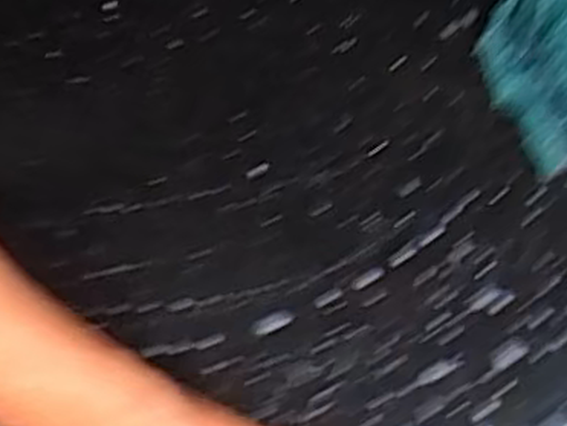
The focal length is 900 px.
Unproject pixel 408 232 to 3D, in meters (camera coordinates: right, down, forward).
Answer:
(0.061, 0.010, 0.441)

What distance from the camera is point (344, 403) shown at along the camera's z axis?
429 millimetres

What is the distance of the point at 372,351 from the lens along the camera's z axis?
1.418ft

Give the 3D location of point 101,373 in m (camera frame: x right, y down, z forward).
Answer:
(-0.072, 0.064, 0.366)

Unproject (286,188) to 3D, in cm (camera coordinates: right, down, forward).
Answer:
(0.2, -1.2, 45.2)

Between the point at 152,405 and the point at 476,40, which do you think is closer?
the point at 152,405

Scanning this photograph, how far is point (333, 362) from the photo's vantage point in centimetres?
43.4

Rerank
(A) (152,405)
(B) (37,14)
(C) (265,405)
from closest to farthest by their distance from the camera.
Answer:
1. (A) (152,405)
2. (C) (265,405)
3. (B) (37,14)

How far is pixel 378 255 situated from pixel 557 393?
0.350 feet

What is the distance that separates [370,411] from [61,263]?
16.6 cm

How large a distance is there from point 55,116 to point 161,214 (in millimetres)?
76

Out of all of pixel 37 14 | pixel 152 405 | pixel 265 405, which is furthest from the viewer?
pixel 37 14

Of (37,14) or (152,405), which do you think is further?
(37,14)

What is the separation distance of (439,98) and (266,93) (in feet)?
0.29

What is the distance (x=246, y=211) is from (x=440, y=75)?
120 mm

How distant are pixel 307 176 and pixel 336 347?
86mm

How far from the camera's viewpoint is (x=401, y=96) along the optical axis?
1.498 feet

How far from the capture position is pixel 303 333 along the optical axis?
0.44 metres

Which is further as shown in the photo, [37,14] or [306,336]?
[37,14]

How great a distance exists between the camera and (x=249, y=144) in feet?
1.50

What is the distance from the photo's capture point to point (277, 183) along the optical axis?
17.83 inches

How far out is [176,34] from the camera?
1.543 ft

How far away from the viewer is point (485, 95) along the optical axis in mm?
451
